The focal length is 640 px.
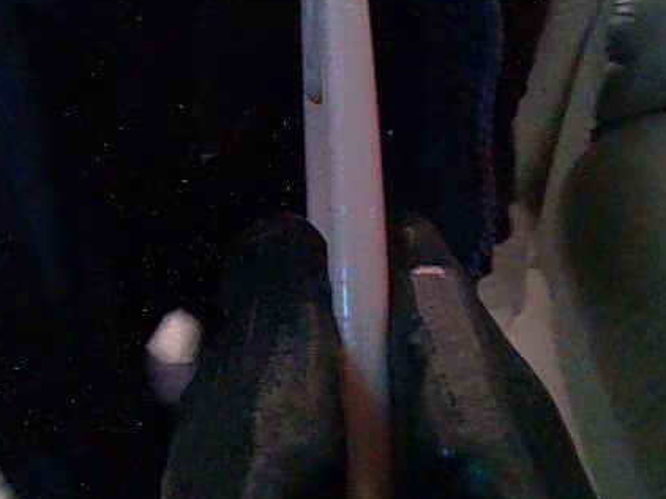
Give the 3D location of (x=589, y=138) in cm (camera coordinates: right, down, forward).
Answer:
(28.4, -12.4, 71.8)

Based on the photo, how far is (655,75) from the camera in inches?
25.34

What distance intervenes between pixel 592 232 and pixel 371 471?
675mm

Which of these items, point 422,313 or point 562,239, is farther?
point 562,239

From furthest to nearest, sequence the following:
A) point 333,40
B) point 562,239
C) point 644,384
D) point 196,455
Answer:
point 562,239 → point 644,384 → point 333,40 → point 196,455

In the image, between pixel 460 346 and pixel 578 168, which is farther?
pixel 578 168

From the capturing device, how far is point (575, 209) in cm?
72.7

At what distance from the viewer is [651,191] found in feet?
2.046

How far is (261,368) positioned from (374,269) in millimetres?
18

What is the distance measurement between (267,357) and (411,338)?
0.015 metres

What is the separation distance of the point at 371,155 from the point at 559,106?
75.0 cm

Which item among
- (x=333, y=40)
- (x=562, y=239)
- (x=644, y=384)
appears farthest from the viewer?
(x=562, y=239)

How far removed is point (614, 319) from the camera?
0.615 metres

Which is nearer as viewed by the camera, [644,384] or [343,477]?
[343,477]

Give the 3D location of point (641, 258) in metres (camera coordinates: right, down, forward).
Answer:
(0.281, 0.007, 0.601)

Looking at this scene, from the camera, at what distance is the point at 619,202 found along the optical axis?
0.653 meters

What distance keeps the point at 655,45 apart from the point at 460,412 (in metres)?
0.689

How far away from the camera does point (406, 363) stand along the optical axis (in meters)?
0.065

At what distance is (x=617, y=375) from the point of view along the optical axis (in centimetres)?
60.6

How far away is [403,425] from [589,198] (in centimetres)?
69.6

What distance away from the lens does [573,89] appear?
0.731m

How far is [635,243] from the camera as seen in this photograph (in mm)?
615

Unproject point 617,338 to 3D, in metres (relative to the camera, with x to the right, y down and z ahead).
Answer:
(0.260, 0.081, 0.608)
